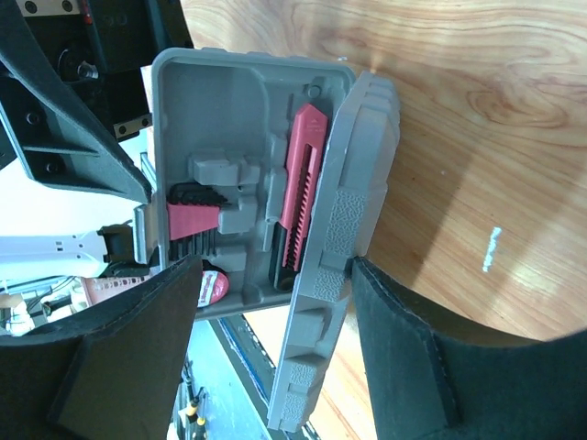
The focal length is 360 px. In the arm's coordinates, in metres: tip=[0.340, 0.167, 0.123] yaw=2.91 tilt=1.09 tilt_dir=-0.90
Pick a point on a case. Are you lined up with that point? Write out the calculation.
Case: at (225, 107)
Going straight down, the gripper lands at: (436, 221)
Offset right in the image ≈ -0.072 m
Offset up in the image ≈ 0.063 m
Image right, in the arm's axes = (cos(yaw), sin(yaw)) = (cos(2.91), sin(2.91)) = (-0.973, 0.230)
Image up, in the arm's axes = (-sin(yaw), cos(yaw)) = (-0.230, -0.973)
Move = offset right × image right + offset up × image up = -0.072 × (-0.973, 0.230) + 0.063 × (-0.230, -0.973) = (0.056, -0.078) m
Goal = tip + move = (0.340, 0.167) + (0.056, -0.078) = (0.396, 0.089) m
Distance to move = √(0.056² + (-0.078)²) = 0.096 m
Lined up (within 0.02 m)? 0.096 ≥ 0.02, so no
